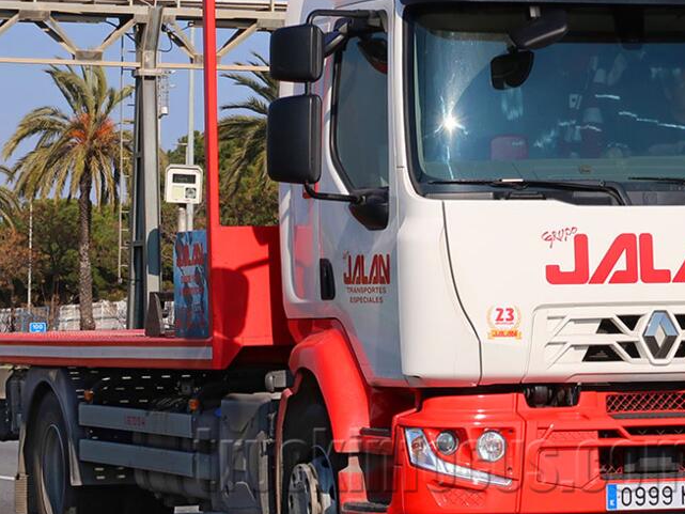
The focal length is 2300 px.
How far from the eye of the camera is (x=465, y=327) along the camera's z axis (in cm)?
976

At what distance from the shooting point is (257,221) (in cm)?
6443

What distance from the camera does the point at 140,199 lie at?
30.5m

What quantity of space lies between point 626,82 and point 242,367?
9.53ft

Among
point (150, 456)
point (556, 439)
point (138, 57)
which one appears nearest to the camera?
point (556, 439)

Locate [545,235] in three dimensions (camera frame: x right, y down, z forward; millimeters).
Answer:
(868, -92, 9793)

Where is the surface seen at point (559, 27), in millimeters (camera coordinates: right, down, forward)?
(948, -1005, 10025)

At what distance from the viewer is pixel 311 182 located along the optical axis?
1021 centimetres

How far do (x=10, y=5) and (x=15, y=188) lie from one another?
3542cm

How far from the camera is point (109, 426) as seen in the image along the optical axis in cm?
1307

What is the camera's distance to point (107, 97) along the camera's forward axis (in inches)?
2259

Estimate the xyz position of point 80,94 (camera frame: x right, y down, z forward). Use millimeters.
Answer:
(-6507, -4041, 57541)

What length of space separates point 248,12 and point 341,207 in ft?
68.8

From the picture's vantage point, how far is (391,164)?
9.94 meters

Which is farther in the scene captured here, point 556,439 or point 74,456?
point 74,456

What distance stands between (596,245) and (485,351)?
66 cm

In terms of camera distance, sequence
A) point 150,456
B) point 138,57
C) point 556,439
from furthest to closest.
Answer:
point 138,57 → point 150,456 → point 556,439

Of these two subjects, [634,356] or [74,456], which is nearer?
[634,356]

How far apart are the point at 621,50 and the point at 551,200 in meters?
0.81

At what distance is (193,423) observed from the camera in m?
12.1

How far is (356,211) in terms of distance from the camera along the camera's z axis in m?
10.2

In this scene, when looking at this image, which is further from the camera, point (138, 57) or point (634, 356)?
point (138, 57)

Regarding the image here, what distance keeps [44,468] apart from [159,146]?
18.3 m
